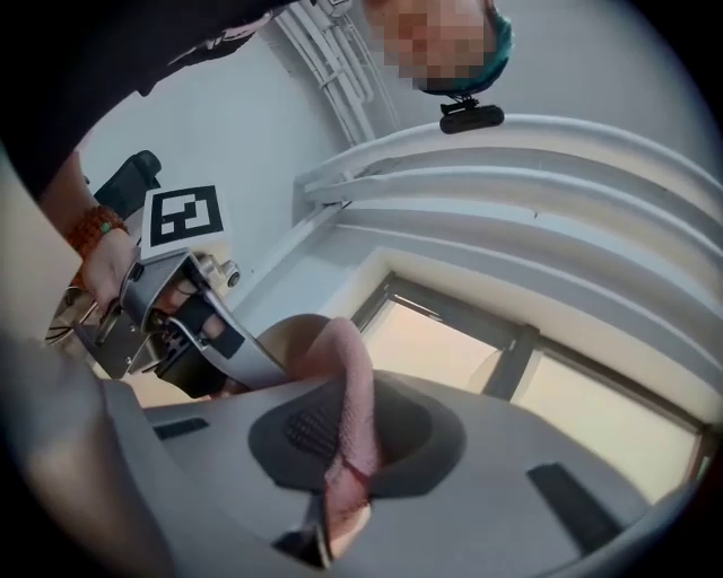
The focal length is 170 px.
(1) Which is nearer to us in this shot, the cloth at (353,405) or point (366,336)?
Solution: cloth at (353,405)
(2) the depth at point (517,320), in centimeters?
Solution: 63.8
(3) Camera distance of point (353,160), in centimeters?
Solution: 84.0
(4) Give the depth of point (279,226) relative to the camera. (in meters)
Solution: 1.534
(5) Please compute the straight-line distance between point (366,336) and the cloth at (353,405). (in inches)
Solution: 41.0
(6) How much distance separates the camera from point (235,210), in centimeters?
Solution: 123.1
